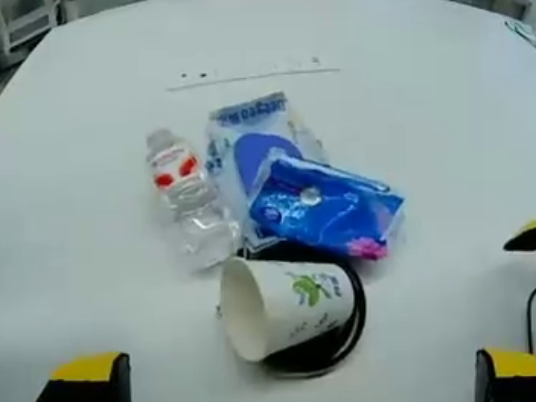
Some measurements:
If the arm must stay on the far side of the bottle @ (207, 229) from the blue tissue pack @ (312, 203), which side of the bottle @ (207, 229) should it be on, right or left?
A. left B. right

A

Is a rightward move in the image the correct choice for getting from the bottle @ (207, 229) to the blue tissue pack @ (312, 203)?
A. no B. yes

B

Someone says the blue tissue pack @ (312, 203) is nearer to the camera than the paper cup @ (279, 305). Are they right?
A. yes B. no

B

